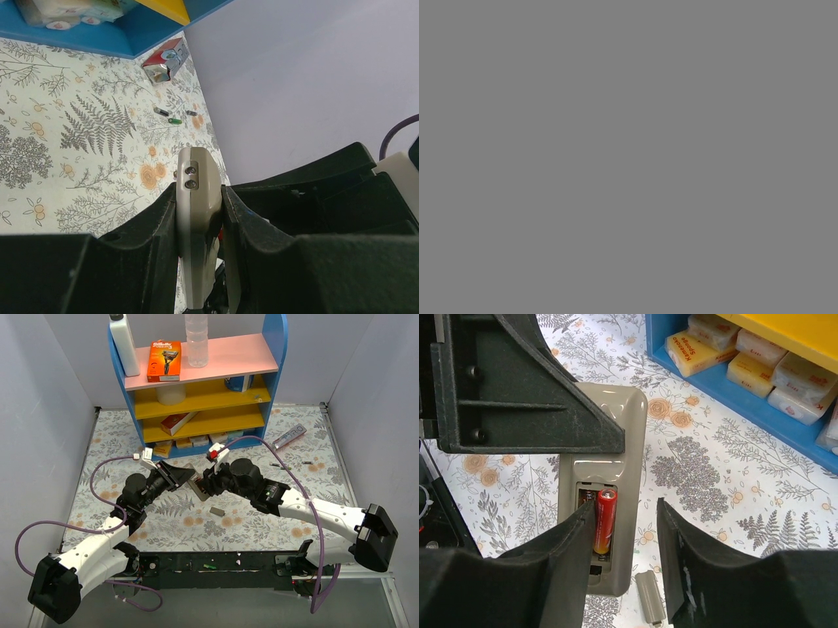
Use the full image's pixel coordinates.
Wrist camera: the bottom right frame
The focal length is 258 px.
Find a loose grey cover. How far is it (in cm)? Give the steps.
Position in the image: (649, 596)
Endpoints: (640, 602), (660, 596)
Apparent size = sqrt((660 - 640)^2 + (602 - 596)^2) = 21 px
Actual size ≈ 2.5 cm
Depth = focal length * actual size / apparent size = 258 * 2.5 / 21 = 30.7 cm
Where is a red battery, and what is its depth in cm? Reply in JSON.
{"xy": [604, 520], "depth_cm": 14.5}
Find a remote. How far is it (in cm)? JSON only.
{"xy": [629, 437], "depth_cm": 14.1}
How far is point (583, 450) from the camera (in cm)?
13.3
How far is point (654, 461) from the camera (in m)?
0.374
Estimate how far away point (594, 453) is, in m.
0.144
